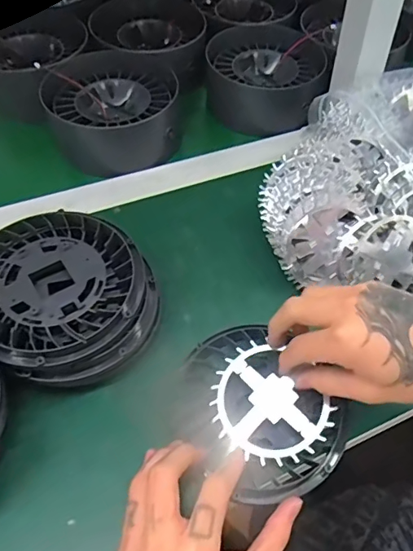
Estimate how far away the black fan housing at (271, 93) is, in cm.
59.5
